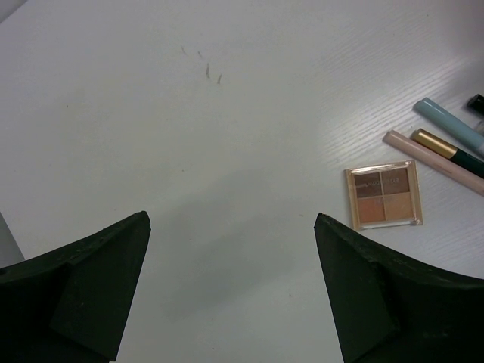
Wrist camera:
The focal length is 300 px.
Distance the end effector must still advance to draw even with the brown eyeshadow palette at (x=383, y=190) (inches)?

Close to 4.2 in.

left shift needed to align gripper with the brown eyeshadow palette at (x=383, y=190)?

No.

